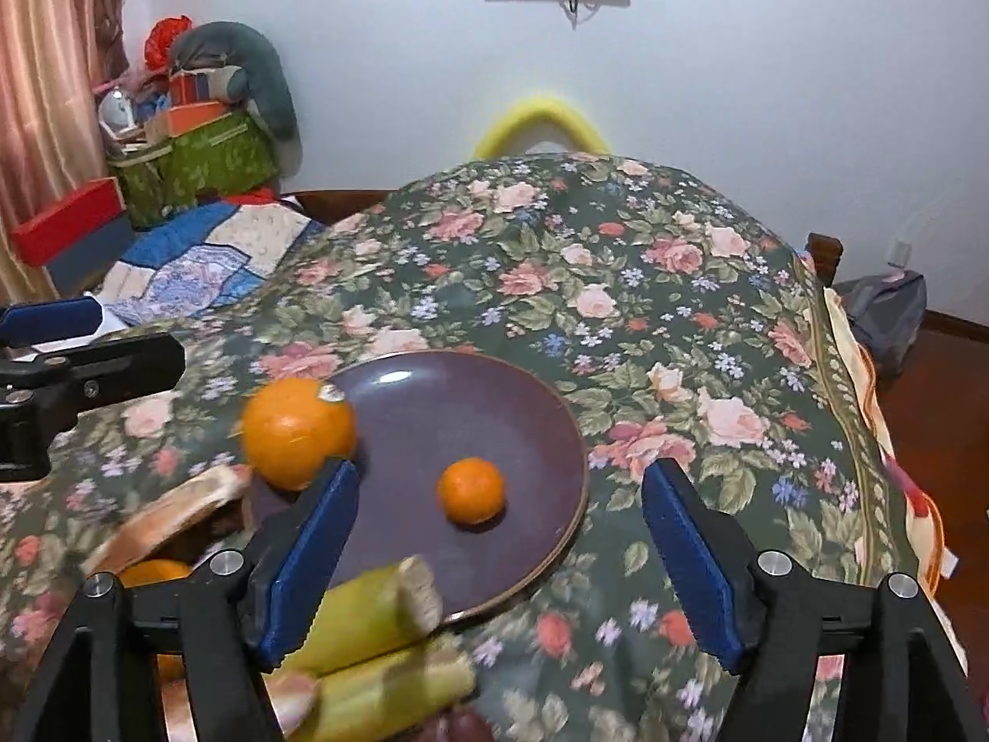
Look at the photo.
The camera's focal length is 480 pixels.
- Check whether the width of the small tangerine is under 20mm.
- no
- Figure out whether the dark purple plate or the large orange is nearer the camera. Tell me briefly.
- The large orange, by the look of it.
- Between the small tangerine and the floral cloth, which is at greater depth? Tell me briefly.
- Looks like the floral cloth.
